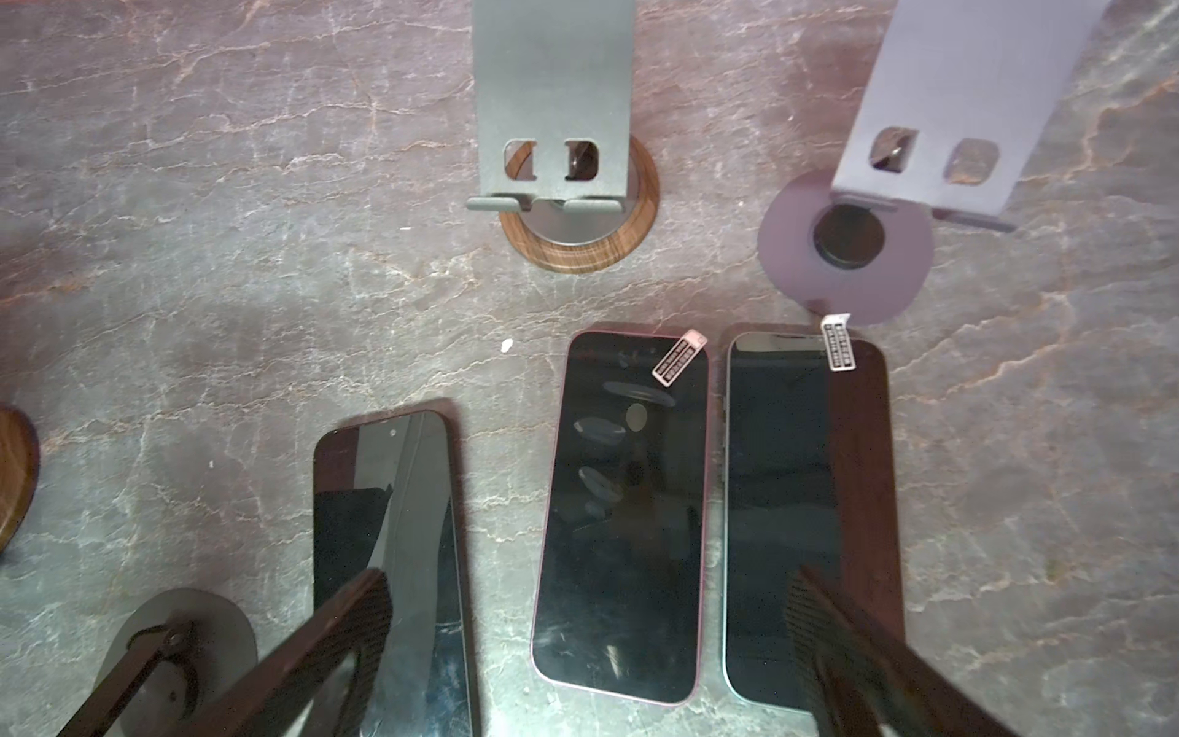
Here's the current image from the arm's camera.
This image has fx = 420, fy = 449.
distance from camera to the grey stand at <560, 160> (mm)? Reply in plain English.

By my estimate, the grey stand at <560, 160> is 181 mm from the camera.

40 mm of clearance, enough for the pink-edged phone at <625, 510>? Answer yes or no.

no

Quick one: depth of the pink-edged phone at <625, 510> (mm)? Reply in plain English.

From the lens, the pink-edged phone at <625, 510> is about 187 mm away.

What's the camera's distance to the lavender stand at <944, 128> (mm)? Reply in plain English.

The lavender stand at <944, 128> is at a depth of 150 mm.

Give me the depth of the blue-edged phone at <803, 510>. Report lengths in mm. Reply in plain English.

The blue-edged phone at <803, 510> lies at roughly 179 mm from the camera.

